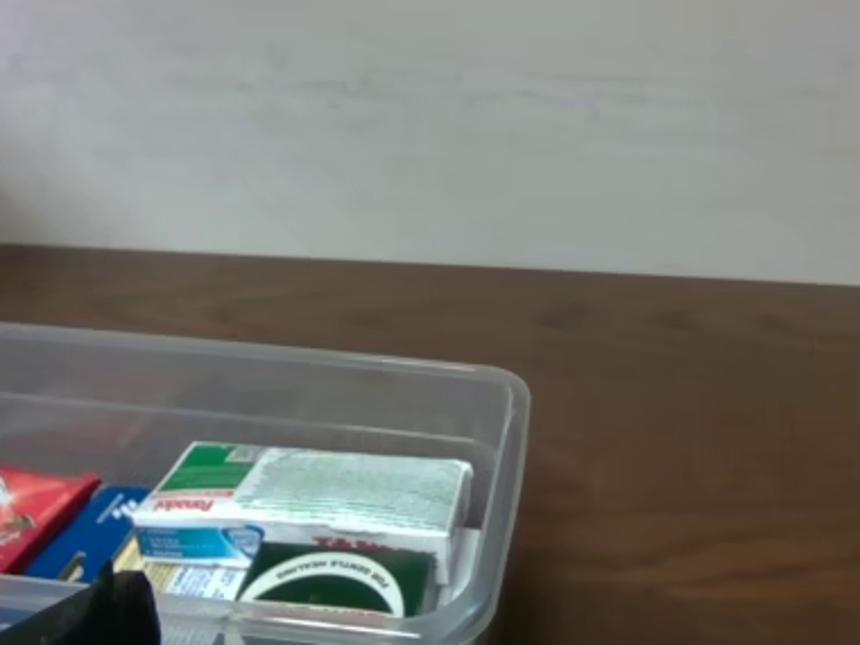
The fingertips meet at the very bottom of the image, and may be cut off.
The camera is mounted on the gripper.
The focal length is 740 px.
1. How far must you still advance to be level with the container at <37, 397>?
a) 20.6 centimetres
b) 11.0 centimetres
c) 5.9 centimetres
a
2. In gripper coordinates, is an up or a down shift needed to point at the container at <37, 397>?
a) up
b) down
b
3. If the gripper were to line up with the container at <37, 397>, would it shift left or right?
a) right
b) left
b
